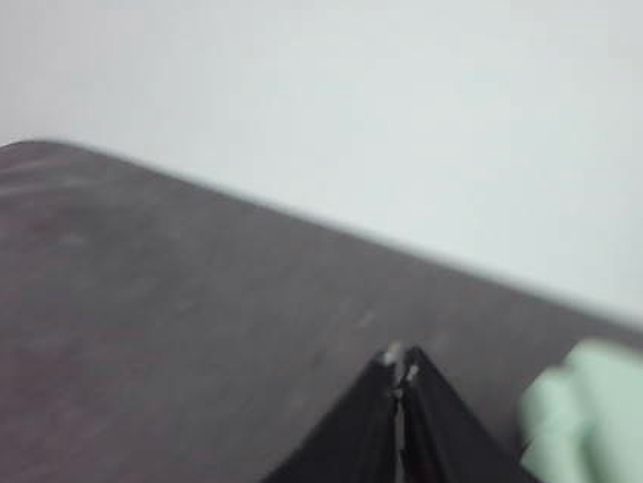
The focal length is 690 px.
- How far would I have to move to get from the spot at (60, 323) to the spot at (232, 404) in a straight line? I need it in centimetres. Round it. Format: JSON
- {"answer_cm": 12}
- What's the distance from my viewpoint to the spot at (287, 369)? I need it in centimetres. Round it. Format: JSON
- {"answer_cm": 47}
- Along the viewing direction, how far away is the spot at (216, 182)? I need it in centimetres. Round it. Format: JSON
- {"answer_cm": 76}
